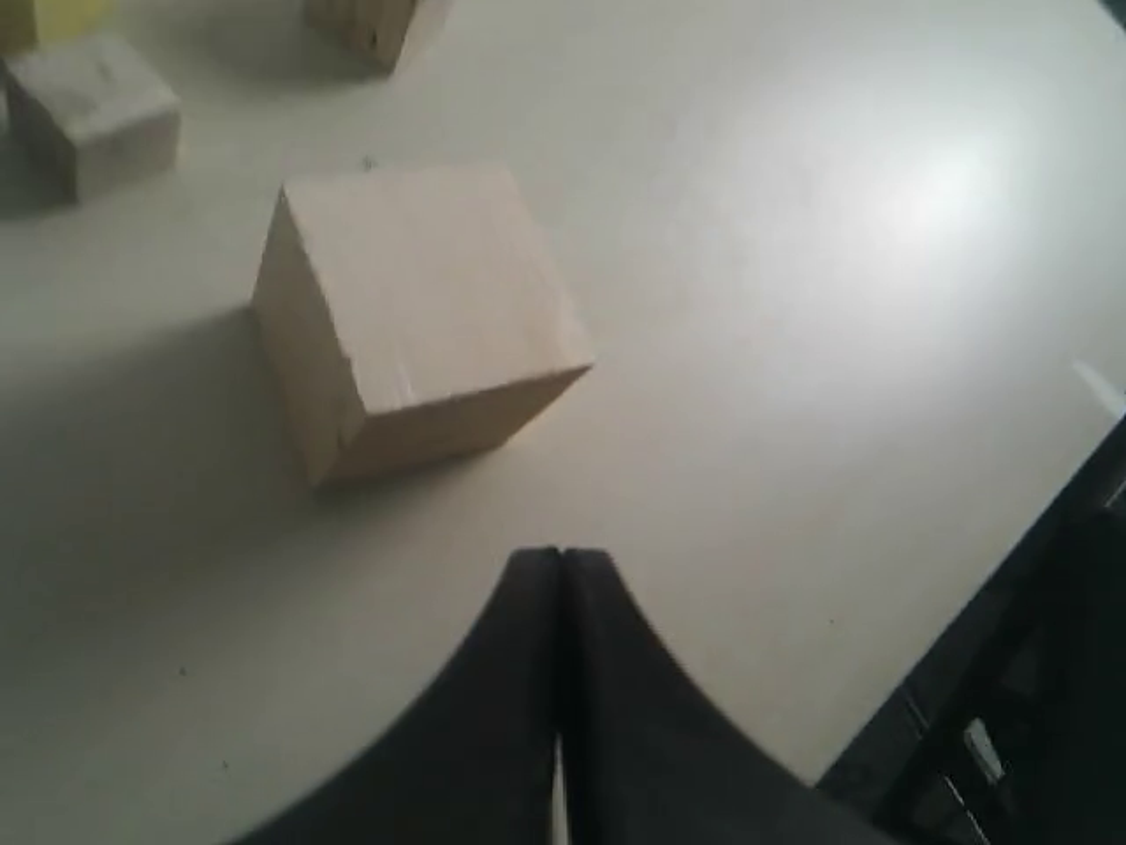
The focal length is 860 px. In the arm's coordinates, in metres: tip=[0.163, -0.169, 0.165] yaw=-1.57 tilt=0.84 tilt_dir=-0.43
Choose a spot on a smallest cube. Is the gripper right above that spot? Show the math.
Smallest cube: at (92, 113)
Where the gripper would land: (313, 683)
Offset right in the image: about -0.094 m
Offset up in the image: about 0.175 m
Image right, in the arm's axes = (cos(yaw), sin(yaw)) = (cos(-1.57), sin(-1.57)) = (0.001, -1.000)
Image up, in the arm's axes = (-sin(yaw), cos(yaw)) = (1.000, 0.001)
Move = offset right * image right + offset up * image up = -0.094 * (0.001, -1.000) + 0.175 * (1.000, 0.001) = (0.175, 0.094) m
Target = tip + move = (0.163, -0.169) + (0.175, 0.094) = (0.338, -0.075) m
Distance to move = sqrt(0.175^2 + 0.094^2) = 0.199 m
Lined up (within 0.02 m)? 0.199 >= 0.02, so no
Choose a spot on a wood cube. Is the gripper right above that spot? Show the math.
Wood cube: at (424, 333)
Where the gripper would land: (313, 683)
Offset right in the image: about 0.007 m
Offset up in the image: about 0.093 m
Image right, in the arm's axes = (cos(yaw), sin(yaw)) = (cos(-1.57), sin(-1.57)) = (0.001, -1.000)
Image up, in the arm's axes = (-sin(yaw), cos(yaw)) = (1.000, 0.001)
Move = offset right * image right + offset up * image up = 0.007 * (0.001, -1.000) + 0.093 * (1.000, 0.001) = (0.093, -0.007) m
Target = tip + move = (0.163, -0.169) + (0.093, -0.007) = (0.256, -0.176) m
Distance to move = sqrt(0.093^2 + (-0.007)^2) = 0.093 m
Lined up (within 0.02 m)? 0.093 >= 0.02, so no
